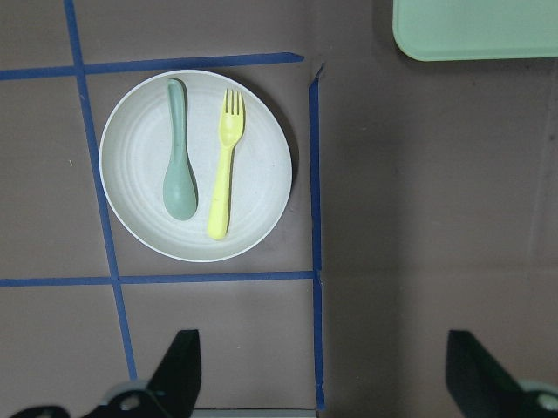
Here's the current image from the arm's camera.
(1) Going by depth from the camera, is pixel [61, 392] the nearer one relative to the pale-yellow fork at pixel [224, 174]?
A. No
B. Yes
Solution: A.
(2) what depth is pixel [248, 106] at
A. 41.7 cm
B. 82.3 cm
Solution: A.
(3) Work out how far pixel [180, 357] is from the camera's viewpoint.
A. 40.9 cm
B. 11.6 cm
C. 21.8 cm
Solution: B.
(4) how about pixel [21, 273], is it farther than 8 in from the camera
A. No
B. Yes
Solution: B.
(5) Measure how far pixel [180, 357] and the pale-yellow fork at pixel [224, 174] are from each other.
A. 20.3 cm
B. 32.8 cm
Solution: B.
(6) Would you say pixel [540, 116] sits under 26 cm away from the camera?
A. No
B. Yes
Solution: A.
